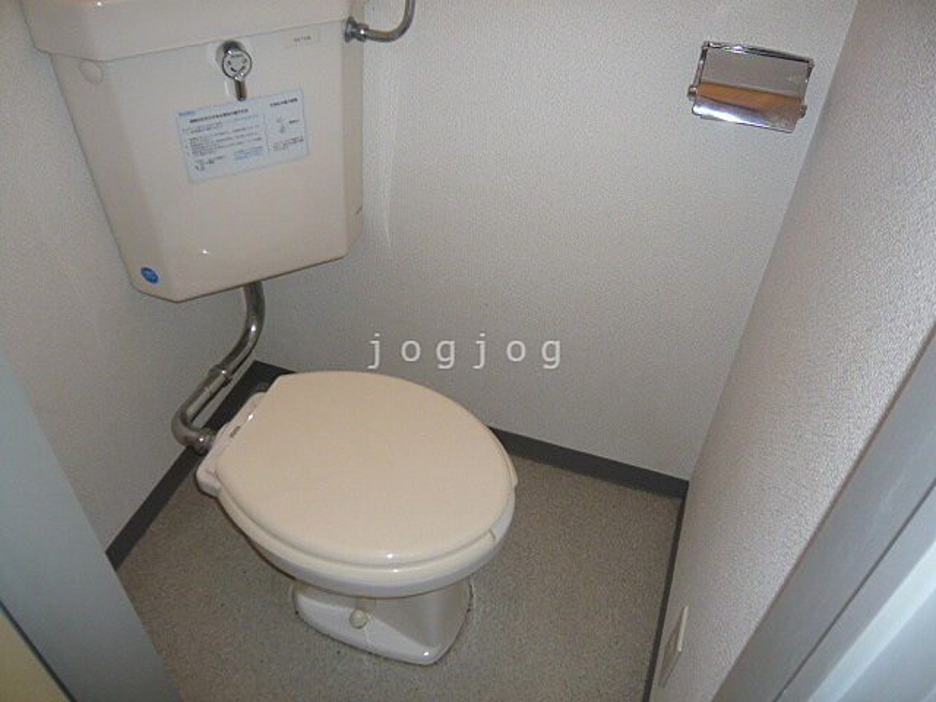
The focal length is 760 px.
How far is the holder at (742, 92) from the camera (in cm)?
100.3
